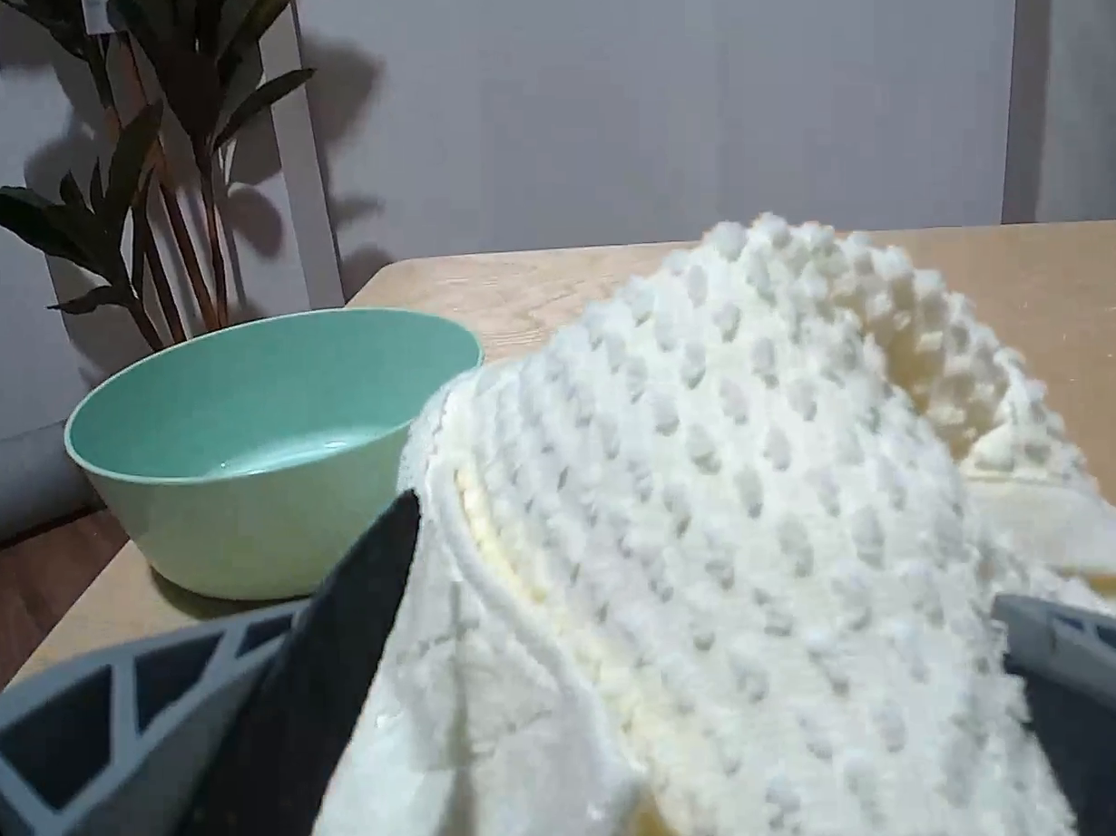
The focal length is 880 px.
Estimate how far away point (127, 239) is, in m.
1.411
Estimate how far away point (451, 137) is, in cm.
168.9
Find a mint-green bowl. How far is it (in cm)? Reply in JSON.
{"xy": [293, 425], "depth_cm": 31.4}
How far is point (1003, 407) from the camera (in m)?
0.149
